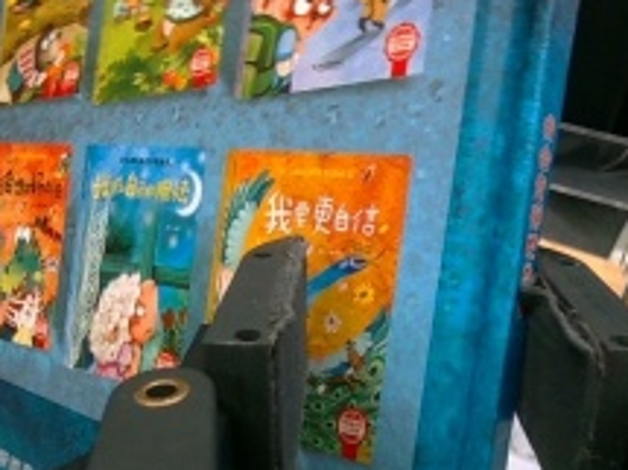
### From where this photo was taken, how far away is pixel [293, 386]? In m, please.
0.081m

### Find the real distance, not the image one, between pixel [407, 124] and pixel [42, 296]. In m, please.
0.117m

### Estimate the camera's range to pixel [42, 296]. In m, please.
0.167m

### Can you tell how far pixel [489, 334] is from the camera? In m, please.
0.082m

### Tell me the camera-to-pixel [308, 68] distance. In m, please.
0.102m

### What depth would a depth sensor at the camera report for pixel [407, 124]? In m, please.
0.091m

